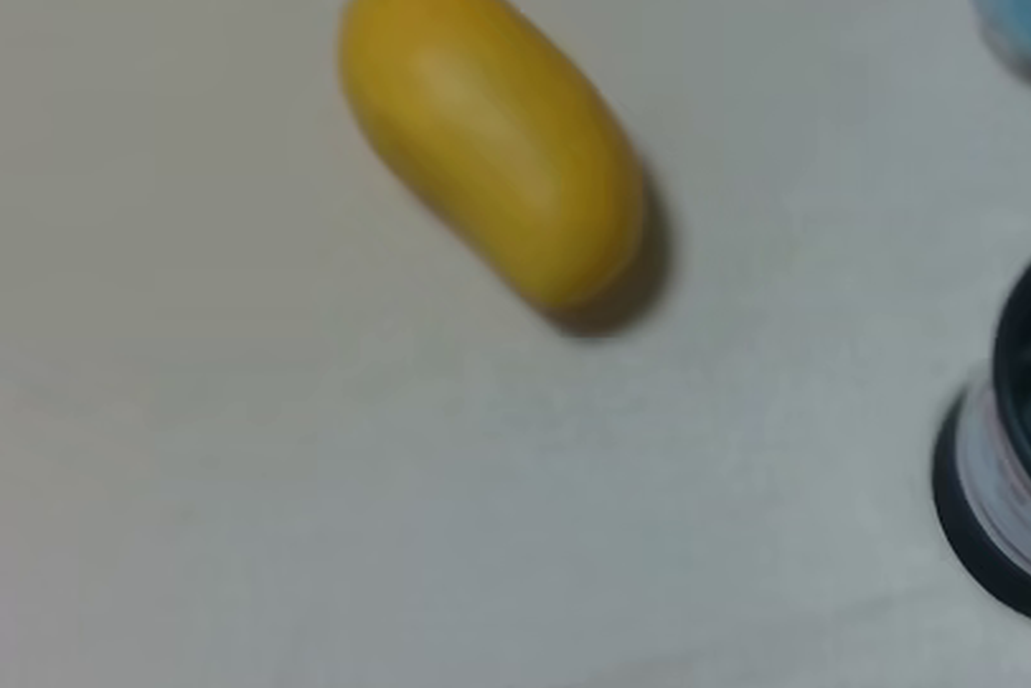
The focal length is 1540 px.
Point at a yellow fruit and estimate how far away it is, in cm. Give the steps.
Position in the image: (471, 100)
Edges: (424, 197), (564, 57)
Size in pixels = sqrt((564 - 424)^2 + (197 - 57)^2) = 198 px
True size ≈ 5.6 cm
Depth = focal length * true size / size in pixels = 1540 * 5.6 / 198 = 43.6 cm
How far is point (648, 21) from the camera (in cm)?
49.4
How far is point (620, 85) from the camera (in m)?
0.485
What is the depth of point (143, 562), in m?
0.428
